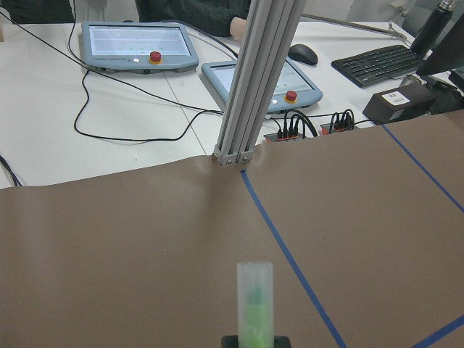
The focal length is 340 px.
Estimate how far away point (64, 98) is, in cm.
78.2
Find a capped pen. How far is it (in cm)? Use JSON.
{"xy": [255, 301], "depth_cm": 14.9}
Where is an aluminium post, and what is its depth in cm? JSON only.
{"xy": [251, 79], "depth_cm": 47.1}
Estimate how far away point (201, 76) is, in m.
0.95
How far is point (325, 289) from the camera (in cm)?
48.3
